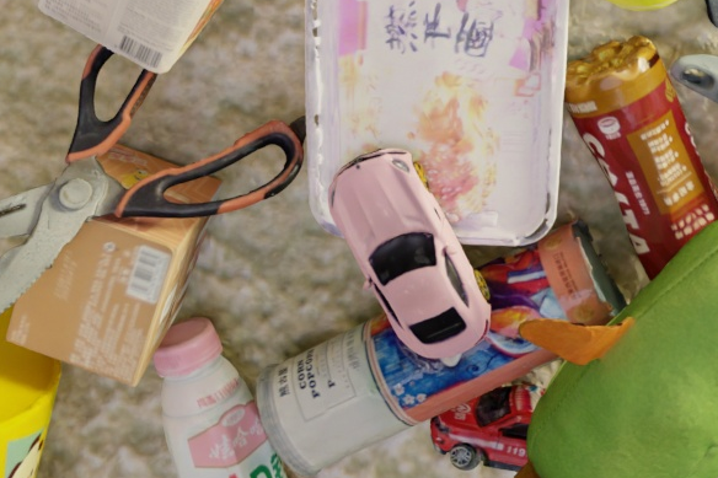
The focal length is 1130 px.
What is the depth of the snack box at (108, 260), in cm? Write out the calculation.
Edge pixels: (173, 163), (62, 362)
True size across the view ≈ 13.0 cm
Size in pixels = √((173 − 62)² + (362 − 163)²) = 228 px
Distance = focal length × true size / size in pixels = 1130 × 13.0 / 228 = 64.4 cm
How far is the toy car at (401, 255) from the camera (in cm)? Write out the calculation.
Edge pixels: (354, 159), (463, 354)
True size across the view ≈ 11.9 cm
Size in pixels = √((463 − 354)² + (354 − 159)²) = 223 px
Distance = focal length × true size / size in pixels = 1130 × 11.9 / 223 = 60.3 cm
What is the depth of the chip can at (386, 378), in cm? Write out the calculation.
Edge pixels: (267, 434), (605, 270)
True size across the view ≈ 22.0 cm
Size in pixels = √((605 − 267)² + (434 − 270)²) = 376 px
Distance = focal length × true size / size in pixels = 1130 × 22.0 / 376 = 66.1 cm
